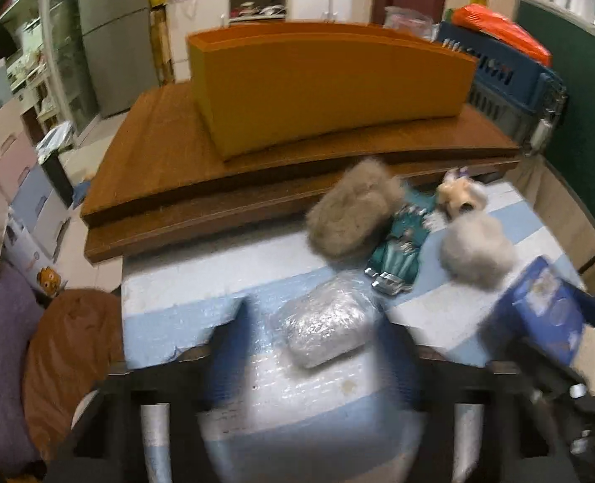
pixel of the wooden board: 164,176
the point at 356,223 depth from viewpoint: 123mm.
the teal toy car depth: 129mm.
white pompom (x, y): 475,251
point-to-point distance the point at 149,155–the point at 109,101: 2039mm.
